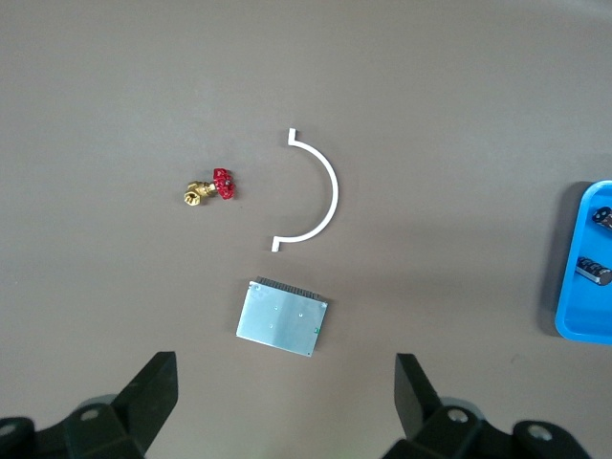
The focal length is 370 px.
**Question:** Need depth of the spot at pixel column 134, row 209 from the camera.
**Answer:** 62.3 cm.

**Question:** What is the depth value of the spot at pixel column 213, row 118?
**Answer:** 59.7 cm.

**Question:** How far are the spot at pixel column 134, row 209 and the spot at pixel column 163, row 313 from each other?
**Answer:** 18.6 cm.

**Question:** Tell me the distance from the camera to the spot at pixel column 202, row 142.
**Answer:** 60.3 cm.

